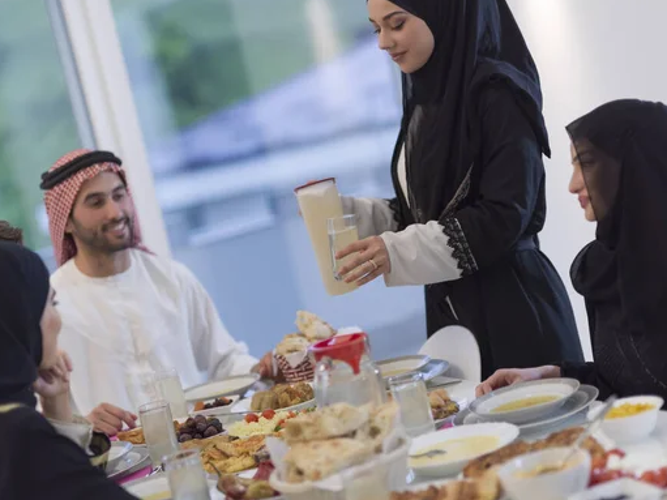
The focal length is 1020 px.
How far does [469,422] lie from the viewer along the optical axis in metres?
2.17

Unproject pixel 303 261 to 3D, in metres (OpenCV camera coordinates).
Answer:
(-0.17, 0.07, 5.91)

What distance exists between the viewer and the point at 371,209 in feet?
10.9

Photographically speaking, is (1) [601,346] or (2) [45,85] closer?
(1) [601,346]

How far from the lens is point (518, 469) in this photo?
4.96ft

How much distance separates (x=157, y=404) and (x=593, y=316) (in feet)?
3.47

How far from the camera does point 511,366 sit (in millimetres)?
3023

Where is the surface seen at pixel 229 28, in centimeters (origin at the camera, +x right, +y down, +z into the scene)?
(-58, -124, 573)

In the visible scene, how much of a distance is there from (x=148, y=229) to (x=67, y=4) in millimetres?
1254

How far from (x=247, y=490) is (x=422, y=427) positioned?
449 millimetres

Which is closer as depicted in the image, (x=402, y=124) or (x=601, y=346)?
(x=601, y=346)

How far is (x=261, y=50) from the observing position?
579 centimetres

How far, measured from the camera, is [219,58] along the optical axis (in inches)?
226

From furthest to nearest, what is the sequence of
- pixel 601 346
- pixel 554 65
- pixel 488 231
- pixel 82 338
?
pixel 554 65, pixel 82 338, pixel 488 231, pixel 601 346

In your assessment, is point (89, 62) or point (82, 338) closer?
point (82, 338)

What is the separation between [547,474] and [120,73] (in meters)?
4.49

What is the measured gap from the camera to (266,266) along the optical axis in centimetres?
588

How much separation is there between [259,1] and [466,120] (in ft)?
10.1

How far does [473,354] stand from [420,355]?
0.16 metres

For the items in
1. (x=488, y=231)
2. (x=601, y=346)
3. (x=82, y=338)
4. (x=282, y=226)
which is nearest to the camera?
(x=601, y=346)

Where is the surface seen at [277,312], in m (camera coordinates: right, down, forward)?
(-0.32, 0.36, 5.89)

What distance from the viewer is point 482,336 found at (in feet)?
10.1

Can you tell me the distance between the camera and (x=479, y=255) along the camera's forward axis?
9.46 feet
